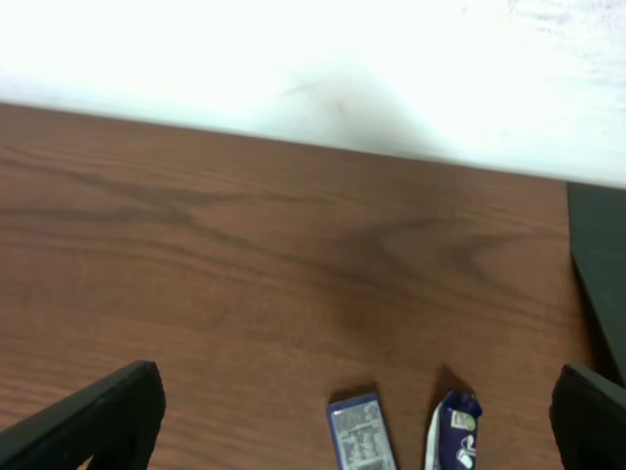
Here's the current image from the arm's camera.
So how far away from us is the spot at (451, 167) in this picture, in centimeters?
42.1
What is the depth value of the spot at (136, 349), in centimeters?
36.2
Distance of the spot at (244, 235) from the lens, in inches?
15.9
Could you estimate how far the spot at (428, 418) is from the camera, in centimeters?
31.5
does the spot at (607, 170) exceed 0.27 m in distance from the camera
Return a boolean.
True
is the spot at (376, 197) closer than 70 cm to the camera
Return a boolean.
True
